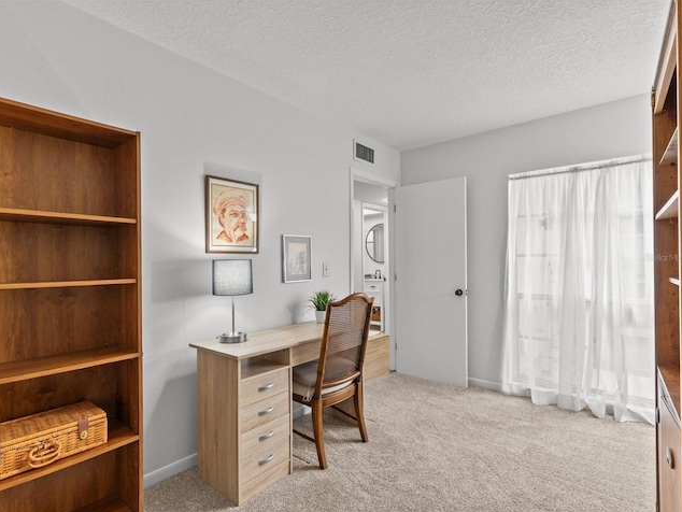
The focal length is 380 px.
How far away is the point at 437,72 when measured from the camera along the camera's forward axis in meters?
2.62

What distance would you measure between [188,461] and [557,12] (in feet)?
10.9

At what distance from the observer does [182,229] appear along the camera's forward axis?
7.82 feet

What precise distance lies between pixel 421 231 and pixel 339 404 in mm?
2016

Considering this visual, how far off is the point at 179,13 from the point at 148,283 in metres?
1.48

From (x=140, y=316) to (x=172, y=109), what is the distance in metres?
1.33

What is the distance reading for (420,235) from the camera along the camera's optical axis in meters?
4.13

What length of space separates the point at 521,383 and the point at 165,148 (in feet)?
11.6

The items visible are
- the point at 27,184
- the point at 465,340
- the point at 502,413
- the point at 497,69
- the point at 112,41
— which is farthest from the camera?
the point at 465,340

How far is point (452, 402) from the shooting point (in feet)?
11.2

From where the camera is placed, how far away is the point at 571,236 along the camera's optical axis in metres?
3.25

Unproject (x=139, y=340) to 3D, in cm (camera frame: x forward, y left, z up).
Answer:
(175, 93, -39)

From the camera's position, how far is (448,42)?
226cm

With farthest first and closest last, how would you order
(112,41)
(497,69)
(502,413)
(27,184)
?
(502,413), (497,69), (112,41), (27,184)

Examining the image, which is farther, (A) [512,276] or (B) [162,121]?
(A) [512,276]

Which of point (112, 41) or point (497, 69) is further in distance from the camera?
point (497, 69)

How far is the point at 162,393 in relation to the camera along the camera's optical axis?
2.28m

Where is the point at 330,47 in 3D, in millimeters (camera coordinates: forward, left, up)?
(2313, 61, 1261)

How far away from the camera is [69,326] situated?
5.95ft

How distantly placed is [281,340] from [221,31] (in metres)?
1.85

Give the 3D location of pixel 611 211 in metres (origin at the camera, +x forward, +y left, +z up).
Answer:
(3.07, -2.19, 0.36)

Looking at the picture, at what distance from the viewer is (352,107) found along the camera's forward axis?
3.21m

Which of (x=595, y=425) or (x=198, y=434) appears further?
(x=595, y=425)
